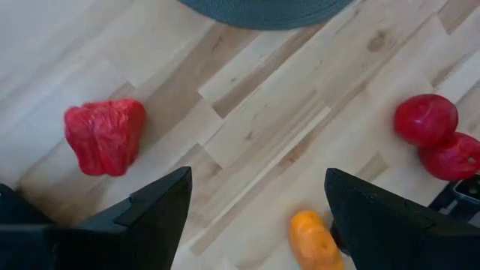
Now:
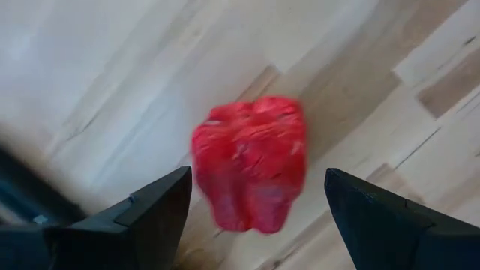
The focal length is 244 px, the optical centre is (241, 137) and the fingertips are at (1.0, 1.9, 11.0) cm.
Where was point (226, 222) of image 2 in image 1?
[88, 168]
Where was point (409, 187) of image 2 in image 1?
[212, 158]
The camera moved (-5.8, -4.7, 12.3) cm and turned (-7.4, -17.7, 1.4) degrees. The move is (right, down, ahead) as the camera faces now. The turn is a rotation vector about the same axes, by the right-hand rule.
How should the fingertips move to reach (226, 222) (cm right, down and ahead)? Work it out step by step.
Match in image 1: (88, 168)
Lens distortion: small
Corrected for the turn = (88, 168) rotated by (7.4, 17.7, -1.4) degrees = (180, 137)
Shift in y = 137 - 222 = -85 px
Pixels from centre = 137 - 137 = 0 px
Depth = (focal length * move down - pixels from centre * move ahead) / shift = (244 * (-4.7) - 0 * 12.3) / (-85) = (-1146.8 - 0) / (-85) = -1146.8 / (-85) = 13.5 cm
Right of the camera = (x - centre x) * depth / focal length = (226 - 241) * 13.5 / 244 = -0.8 cm
Down from the camera = (y - centre y) * depth / focal length = (222 - 137) * 13.5 / 244 = 4.7 cm
From the fingertips = (right, down, depth) - fingertips = (-0.8, 4.7, 13.5) - (1.0, 1.9, 11.0) = (-1.8, 2.8, 2.5) cm
Would the fingertips close on that exact spot? no
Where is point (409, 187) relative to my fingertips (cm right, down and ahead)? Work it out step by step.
Match in image 1: (212, 158)
Lens distortion: small
Corrected for the turn = (212, 158) rotated by (7.4, 17.7, -1.4) degrees = (288, 126)
Shift in x = 288 - 409 = -121 px
Pixels from centre = 288 - 241 = 47 px
Depth = (focal length * move right - pixels from centre * move ahead) / shift = (244 * (-5.8) - 47 * 12.3) / (-121) = (-1415.2 - 578.1) / (-121) = -1993.3 / (-121) = 16.5 cm
Right of the camera ≈ 11.5 cm
Down from the camera ≈ 3.5 cm
From the fingertips = (right, down, depth) - fingertips = (11.5, 3.5, 16.5) - (1.0, 1.9, 11.0) = (10.5, 1.6, 5.5) cm
Would the fingertips close on that exact spot? no
